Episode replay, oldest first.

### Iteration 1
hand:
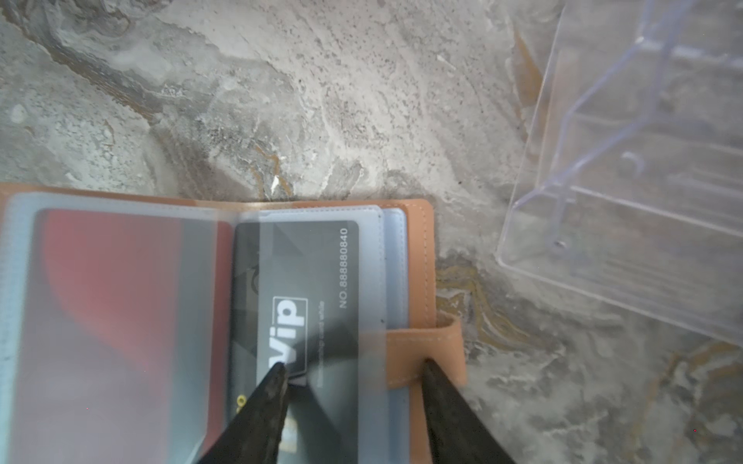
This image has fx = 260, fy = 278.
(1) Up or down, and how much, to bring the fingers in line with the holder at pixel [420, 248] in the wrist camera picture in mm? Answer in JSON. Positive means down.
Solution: {"down_mm": -36}

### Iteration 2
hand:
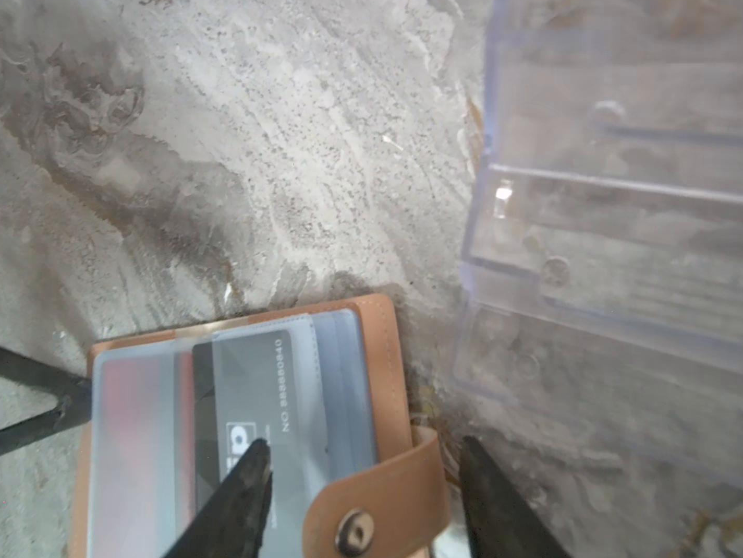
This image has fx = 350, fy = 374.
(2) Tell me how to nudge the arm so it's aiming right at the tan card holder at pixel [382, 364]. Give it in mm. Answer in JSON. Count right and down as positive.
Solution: {"right_mm": 5, "down_mm": -5}
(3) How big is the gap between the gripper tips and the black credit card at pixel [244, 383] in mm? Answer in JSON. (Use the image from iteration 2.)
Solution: {"estimate_mm": 58}
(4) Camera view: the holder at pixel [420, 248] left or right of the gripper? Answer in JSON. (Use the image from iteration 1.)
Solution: {"estimate": "right"}
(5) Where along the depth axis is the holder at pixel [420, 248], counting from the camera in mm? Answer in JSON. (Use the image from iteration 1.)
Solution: {"estimate_mm": 102}
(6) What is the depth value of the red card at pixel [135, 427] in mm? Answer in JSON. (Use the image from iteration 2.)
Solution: {"estimate_mm": 149}
